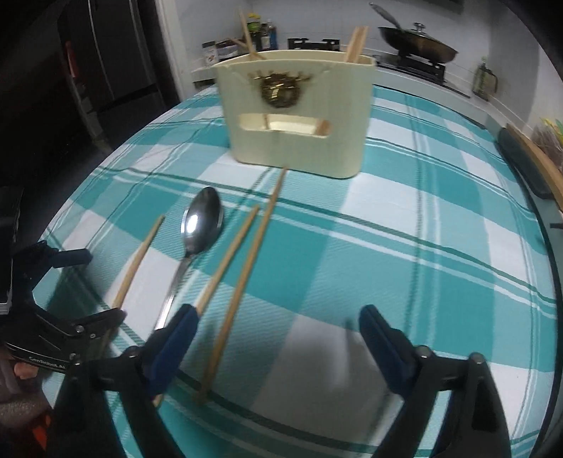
Please tell me whether pixel x=429, y=289 or pixel x=171, y=89 is farther from the camera.

pixel x=171, y=89

If you measured from the camera, would pixel x=203, y=114 or pixel x=160, y=296 be closer?

pixel x=160, y=296

Need depth of pixel x=194, y=277 from the camera.

6.3 inches

